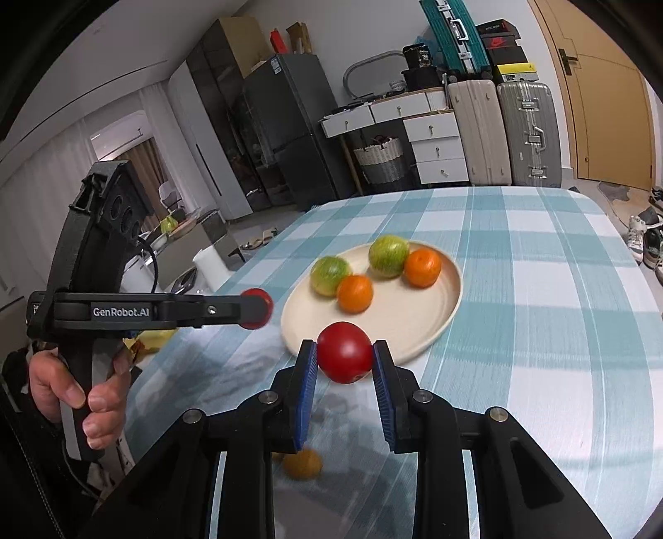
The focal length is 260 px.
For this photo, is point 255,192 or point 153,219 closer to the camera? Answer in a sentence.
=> Point 255,192 is closer to the camera.
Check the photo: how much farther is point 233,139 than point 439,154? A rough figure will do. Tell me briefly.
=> Roughly 80 centimeters.
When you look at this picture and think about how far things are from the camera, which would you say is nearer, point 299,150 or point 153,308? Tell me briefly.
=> Going with point 153,308.
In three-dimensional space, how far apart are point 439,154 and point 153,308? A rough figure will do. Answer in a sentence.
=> I get 172 centimeters.
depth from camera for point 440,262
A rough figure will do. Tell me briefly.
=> 26 centimeters.
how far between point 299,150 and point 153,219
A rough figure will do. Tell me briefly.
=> 356 centimeters
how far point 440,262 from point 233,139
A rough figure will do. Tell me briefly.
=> Close to 280 centimeters.
